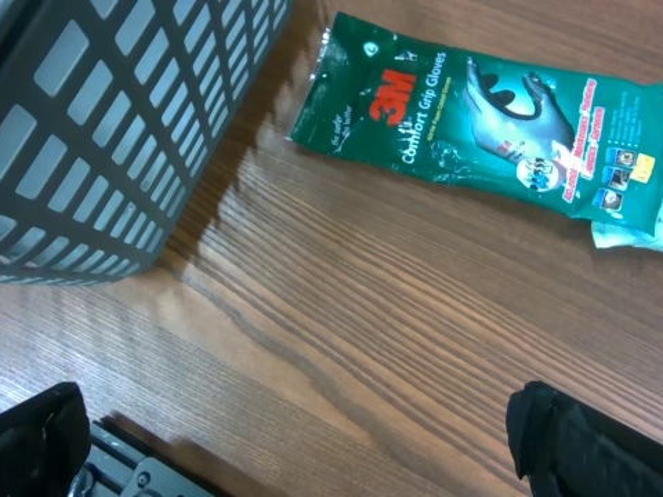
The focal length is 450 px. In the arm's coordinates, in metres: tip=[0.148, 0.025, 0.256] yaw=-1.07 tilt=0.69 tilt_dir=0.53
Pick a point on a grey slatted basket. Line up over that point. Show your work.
Grey slatted basket: pixel (47, 193)
Where the gripper would land: (311, 370)
Offset right in the picture ≈ -0.110 m
Offset up in the picture ≈ 0.076 m
Picture right, in the arm's axes = (cos(yaw), sin(yaw)) = (cos(-1.07), sin(-1.07)) = (0.480, -0.877)
Picture up, in the arm's axes = (-sin(yaw), cos(yaw)) = (0.877, 0.480)
Move = offset right × picture right + offset up × picture up = -0.110 × (0.480, -0.877) + 0.076 × (0.877, 0.480) = (0.014, 0.133) m
New position = tip + move = (0.148, 0.025) + (0.014, 0.133) = (0.162, 0.158) m
Length of the move = √(0.014² + 0.133²) = 0.134 m
Lined up before the move (within 0.02 m)? 0.134 ≥ 0.02, so no
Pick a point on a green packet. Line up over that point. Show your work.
Green packet: pixel (547, 135)
Where the gripper would land: (311, 370)
Offset right in the picture ≈ 0.193 m
Offset up in the picture ≈ 0.188 m
Picture right, in the arm's axes = (cos(yaw), sin(yaw)) = (cos(-1.07), sin(-1.07)) = (0.480, -0.877)
Picture up, in the arm's axes = (-sin(yaw), cos(yaw)) = (0.877, 0.480)
Move = offset right × picture right + offset up × picture up = 0.193 × (0.480, -0.877) + 0.188 × (0.877, 0.480) = (0.258, -0.079) m
New position = tip + move = (0.148, 0.025) + (0.258, -0.079) = (0.406, -0.054) m
Length of the move = √(0.258² + (-0.079)²) = 0.270 m
Lined up before the move (within 0.02 m)? 0.270 ≥ 0.02, so no
